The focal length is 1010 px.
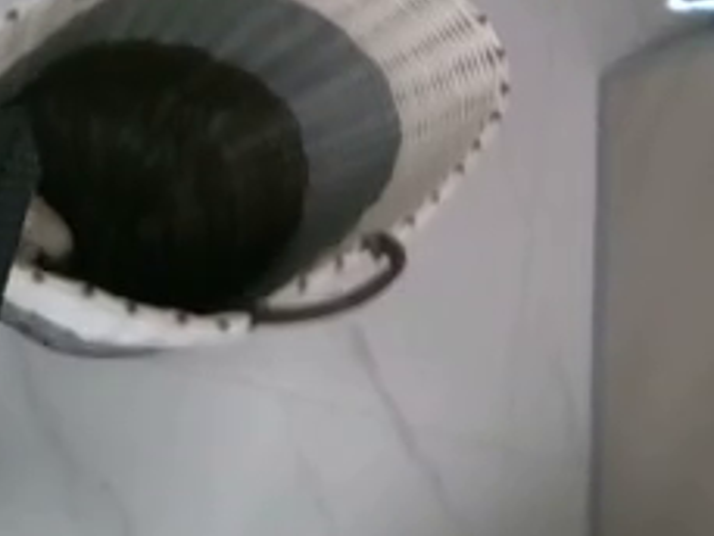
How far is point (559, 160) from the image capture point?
1485 mm

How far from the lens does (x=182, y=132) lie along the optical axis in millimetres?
1165

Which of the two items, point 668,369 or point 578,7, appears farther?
point 578,7

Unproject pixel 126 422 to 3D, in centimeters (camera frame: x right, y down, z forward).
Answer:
(-25.4, 16.6, 112.2)

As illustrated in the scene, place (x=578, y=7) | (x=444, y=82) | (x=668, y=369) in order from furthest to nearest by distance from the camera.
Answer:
(x=578, y=7) → (x=668, y=369) → (x=444, y=82)

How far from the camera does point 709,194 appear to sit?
4.444 ft

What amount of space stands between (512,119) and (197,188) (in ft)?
1.69

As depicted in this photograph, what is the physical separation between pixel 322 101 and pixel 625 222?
0.58 meters

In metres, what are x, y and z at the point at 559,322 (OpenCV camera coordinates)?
(0.280, 0.073, 1.429)

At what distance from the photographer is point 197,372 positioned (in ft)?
3.83

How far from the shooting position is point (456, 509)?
51.30 inches

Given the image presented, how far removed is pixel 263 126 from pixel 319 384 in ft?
1.06

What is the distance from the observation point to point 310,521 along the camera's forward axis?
3.956 ft

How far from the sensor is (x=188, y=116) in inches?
45.21

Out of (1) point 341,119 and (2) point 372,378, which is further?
(2) point 372,378

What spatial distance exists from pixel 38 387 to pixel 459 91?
1.780ft

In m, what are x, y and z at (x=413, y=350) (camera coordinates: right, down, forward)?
(0.069, 0.102, 1.305)

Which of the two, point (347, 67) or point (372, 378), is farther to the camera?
point (372, 378)

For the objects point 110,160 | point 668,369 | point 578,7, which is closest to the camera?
point 110,160

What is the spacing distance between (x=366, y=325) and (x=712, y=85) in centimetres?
59.0

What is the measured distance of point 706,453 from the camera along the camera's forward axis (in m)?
1.28

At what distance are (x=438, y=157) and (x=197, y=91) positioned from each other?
329 millimetres

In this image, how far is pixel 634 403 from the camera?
1.38 m
